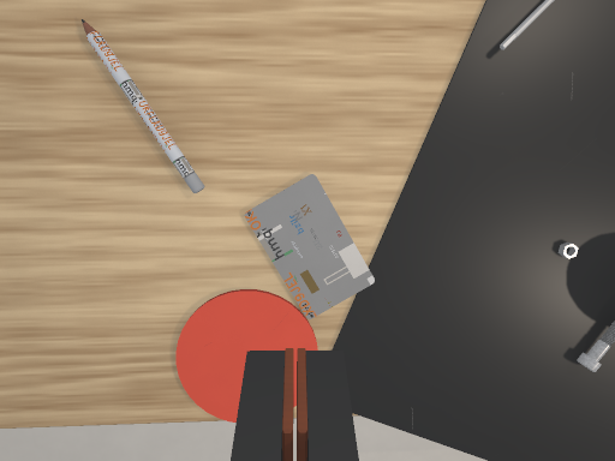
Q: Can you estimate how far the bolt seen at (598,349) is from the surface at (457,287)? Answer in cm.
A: 11.0 cm
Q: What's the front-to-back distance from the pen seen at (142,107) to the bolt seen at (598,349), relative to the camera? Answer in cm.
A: 3.6 cm
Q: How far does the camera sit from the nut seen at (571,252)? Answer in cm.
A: 25.8 cm
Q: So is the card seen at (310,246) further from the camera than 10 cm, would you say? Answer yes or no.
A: yes
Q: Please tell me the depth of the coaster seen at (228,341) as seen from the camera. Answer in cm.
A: 25.6 cm
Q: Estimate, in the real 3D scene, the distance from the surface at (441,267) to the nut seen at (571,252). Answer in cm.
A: 9.1 cm
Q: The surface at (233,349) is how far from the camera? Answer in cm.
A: 25.7 cm
